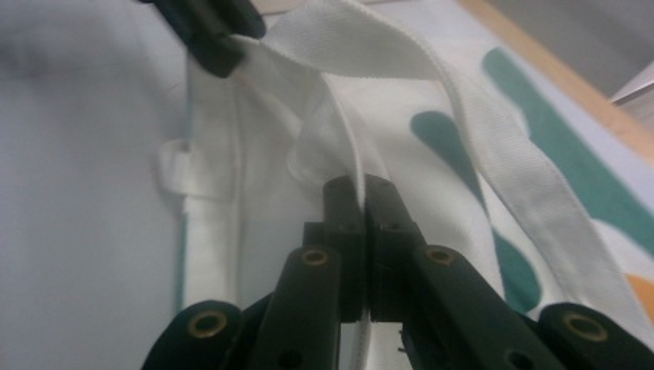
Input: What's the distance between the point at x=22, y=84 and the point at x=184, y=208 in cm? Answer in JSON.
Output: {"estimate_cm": 16.7}
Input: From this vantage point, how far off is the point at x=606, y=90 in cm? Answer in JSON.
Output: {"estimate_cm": 136.9}
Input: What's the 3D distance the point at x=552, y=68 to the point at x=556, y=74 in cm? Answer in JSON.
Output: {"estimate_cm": 1.2}
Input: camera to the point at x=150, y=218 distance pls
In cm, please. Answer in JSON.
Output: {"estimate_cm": 20.5}
